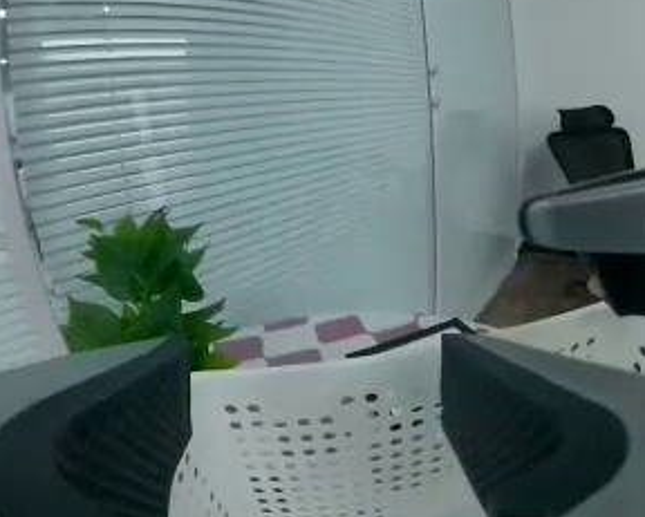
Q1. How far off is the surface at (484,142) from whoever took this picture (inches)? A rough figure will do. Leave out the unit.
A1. 55

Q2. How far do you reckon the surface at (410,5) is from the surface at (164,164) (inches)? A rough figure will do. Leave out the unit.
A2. 35

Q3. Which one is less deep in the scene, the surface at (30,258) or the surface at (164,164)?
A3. surface at (30,258)

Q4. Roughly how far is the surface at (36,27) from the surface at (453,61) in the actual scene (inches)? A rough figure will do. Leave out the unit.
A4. 49

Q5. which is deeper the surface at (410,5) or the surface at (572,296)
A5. surface at (572,296)

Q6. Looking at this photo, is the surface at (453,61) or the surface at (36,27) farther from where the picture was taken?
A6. surface at (453,61)

